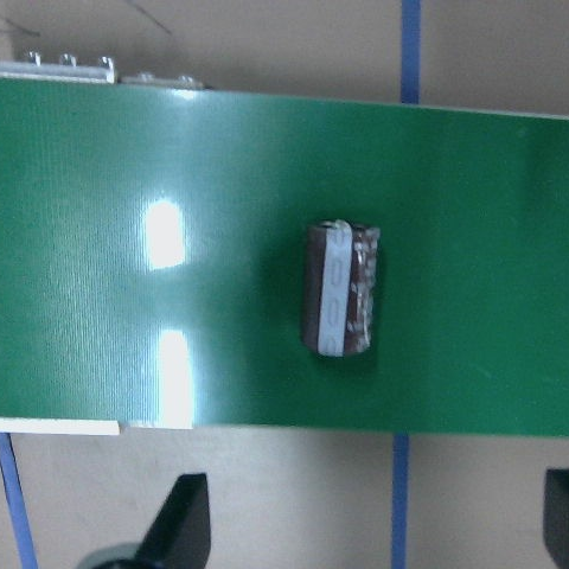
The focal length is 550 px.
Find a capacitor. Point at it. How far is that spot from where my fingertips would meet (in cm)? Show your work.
Where the fingertips would meet: at (371, 483), depth: about 16.0 cm
Capacitor: at (340, 257), depth: about 22.8 cm
Forward = object depth - fingertip depth = 22.8 - 16.0 = 6.8 cm
Right of the fingertips: about -0.8 cm
Down from the fingertips: about -6.9 cm
Straight-line distance = sqrt(forward^2 + right^2 + down^2) = sqrt(6.8^2 + (-0.8)^2 + (-6.9)^2) = 9.7 cm
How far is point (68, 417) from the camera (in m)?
0.251
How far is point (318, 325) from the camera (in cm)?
23.8
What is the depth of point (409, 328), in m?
0.245
